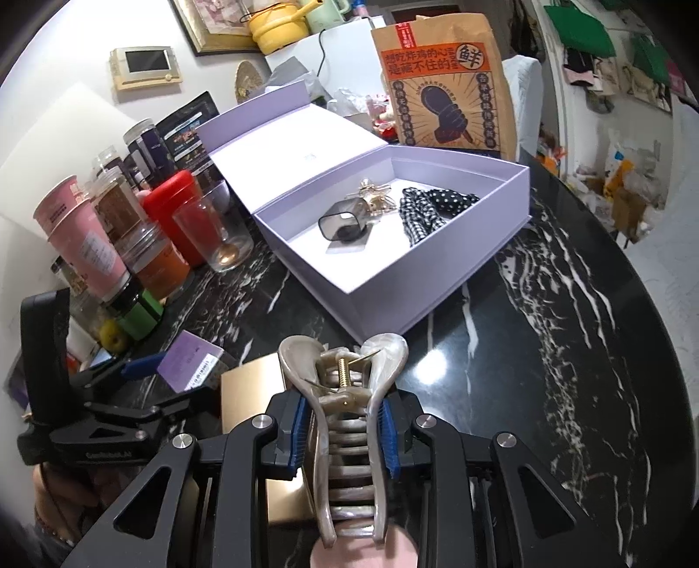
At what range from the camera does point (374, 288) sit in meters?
0.152

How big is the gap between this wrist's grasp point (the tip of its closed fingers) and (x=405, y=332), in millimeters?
72

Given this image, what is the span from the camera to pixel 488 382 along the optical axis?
139mm

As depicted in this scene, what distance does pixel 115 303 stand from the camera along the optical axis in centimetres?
26.8

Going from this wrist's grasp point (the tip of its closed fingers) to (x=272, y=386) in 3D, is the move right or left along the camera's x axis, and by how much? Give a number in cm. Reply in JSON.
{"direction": "left", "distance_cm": 4.1}

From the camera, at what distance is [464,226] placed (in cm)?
17.0

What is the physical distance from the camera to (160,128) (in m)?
0.344

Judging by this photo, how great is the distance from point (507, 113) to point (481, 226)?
184 millimetres

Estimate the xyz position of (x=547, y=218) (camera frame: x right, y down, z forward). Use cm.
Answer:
(21.6, -8.5, 21.7)

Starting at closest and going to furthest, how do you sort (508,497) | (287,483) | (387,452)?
(508,497)
(387,452)
(287,483)

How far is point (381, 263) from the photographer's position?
244 mm

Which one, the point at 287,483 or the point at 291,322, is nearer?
the point at 287,483

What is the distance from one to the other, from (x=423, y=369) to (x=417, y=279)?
0.189 ft

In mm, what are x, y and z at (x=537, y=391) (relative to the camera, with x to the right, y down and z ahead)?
(113, 54, 121)

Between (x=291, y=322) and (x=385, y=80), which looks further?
(x=385, y=80)

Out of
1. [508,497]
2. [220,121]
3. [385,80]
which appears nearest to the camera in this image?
[508,497]

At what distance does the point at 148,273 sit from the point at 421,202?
36.8 centimetres

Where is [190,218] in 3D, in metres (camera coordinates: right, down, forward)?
(-0.187, -0.097, 0.280)

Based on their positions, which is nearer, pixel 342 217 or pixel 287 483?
pixel 287 483

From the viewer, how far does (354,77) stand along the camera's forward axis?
782 millimetres

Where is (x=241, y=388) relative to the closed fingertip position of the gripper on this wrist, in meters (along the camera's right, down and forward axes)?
(-0.062, 0.017, 0.016)

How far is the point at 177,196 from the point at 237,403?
0.344 meters

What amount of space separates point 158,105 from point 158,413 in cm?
77.0

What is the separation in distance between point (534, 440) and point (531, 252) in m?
0.162

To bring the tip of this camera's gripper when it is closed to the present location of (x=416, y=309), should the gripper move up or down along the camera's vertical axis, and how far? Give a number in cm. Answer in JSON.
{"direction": "up", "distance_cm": 2.9}

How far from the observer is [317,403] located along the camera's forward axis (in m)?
0.094

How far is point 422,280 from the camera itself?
0.171 m
